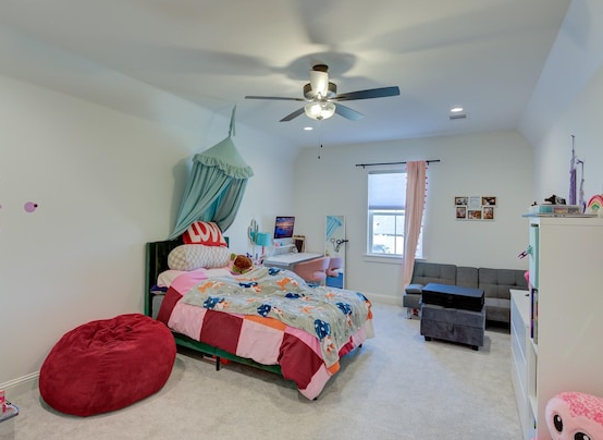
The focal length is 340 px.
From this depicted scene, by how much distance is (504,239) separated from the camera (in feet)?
16.5

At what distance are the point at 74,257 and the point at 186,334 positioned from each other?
1.27 m

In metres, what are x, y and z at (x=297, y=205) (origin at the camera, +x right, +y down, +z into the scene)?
(-0.07, -0.29, 6.62)

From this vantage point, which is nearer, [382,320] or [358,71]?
[358,71]

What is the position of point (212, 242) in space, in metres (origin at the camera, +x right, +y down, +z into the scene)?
(-1.12, 0.28, 4.32)

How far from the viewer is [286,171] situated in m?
6.35

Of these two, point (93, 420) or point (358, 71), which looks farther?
point (358, 71)

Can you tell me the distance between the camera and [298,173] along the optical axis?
6.59 metres

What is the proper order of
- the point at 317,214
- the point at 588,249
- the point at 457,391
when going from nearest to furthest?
1. the point at 588,249
2. the point at 457,391
3. the point at 317,214

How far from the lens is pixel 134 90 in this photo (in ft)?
11.0

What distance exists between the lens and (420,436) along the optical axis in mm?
2369

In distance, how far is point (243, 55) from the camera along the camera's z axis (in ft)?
8.92

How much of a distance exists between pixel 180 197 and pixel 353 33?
2846mm

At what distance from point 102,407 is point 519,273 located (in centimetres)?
502

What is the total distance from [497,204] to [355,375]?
345 centimetres

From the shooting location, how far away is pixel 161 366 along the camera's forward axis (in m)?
2.80

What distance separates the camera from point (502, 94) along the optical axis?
3.50 meters

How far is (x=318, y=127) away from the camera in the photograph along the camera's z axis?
5001 millimetres

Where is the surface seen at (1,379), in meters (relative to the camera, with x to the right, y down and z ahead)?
(-2.34, 1.24, 2.69)

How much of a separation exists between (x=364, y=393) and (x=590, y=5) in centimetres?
302

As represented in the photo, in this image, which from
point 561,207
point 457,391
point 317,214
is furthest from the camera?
point 317,214

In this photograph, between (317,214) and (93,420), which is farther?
(317,214)

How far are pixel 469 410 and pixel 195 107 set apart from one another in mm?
4012
